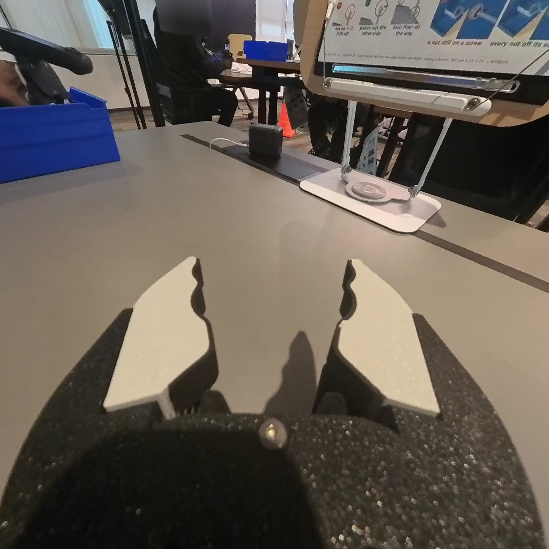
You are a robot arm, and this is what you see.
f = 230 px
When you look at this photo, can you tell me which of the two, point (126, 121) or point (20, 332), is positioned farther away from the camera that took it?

Point (126, 121).

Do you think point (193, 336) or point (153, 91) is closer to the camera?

Point (193, 336).

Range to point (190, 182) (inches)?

17.1 in.

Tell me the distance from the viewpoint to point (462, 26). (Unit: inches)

9.7 in.

